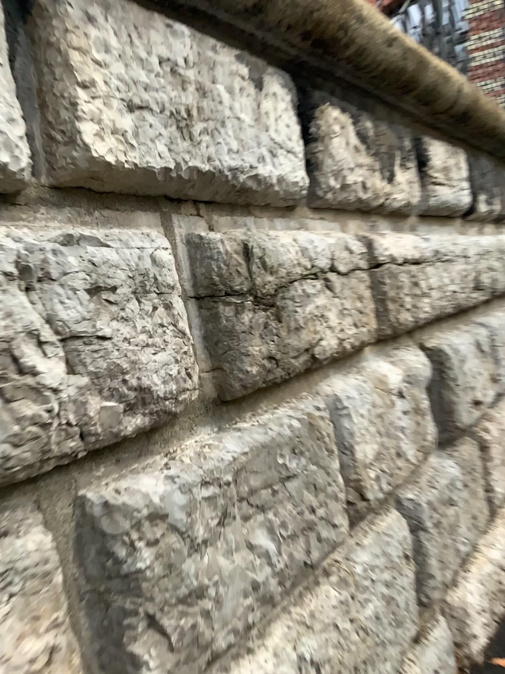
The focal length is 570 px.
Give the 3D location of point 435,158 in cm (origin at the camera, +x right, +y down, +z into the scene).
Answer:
(76, -74, 235)

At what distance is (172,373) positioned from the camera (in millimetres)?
983

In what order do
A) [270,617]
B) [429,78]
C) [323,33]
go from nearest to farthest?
[270,617]
[323,33]
[429,78]

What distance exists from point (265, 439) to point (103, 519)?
400 mm

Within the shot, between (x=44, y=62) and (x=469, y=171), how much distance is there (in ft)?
8.01

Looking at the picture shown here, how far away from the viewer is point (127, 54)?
39.0 inches

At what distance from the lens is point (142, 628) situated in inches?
36.4

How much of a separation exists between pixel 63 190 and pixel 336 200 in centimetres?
90

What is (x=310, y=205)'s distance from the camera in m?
1.62

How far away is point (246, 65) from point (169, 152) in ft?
1.22

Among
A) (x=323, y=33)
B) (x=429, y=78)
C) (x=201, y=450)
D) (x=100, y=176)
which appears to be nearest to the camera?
(x=100, y=176)

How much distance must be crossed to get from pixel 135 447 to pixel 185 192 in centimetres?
52

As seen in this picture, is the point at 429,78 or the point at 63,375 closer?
the point at 63,375

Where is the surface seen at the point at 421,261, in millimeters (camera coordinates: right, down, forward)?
(622, -276, 2084)

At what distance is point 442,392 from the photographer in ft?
7.40

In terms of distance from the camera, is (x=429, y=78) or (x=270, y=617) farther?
(x=429, y=78)

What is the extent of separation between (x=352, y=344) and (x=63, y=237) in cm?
99

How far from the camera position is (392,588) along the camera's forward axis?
1600 mm

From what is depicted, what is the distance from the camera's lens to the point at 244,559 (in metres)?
1.11

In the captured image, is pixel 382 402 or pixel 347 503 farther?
pixel 382 402

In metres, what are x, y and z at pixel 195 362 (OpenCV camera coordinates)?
(-0.11, 0.05, 1.14)

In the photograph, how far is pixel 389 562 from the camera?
1.62m

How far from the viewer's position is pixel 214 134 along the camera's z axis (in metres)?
1.17
